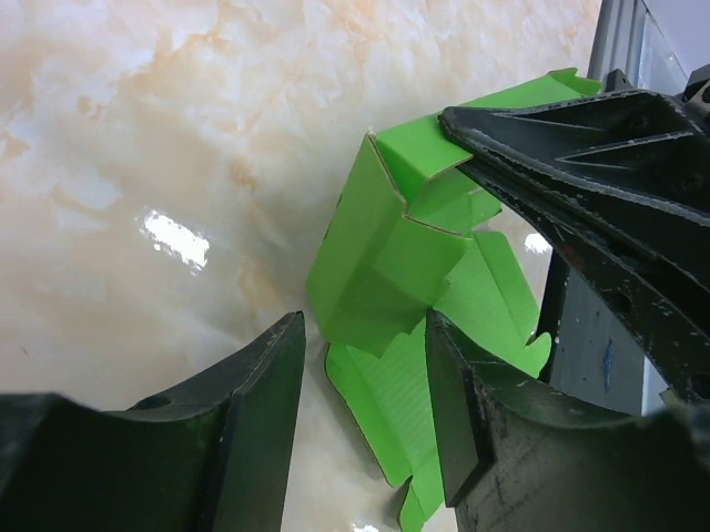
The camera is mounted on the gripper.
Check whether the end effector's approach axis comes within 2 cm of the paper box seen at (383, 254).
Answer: Nope.
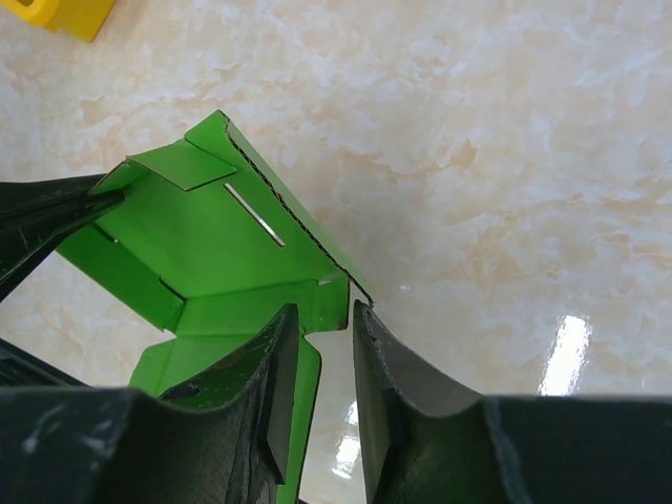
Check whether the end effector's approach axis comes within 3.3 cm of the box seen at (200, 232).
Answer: Nope.
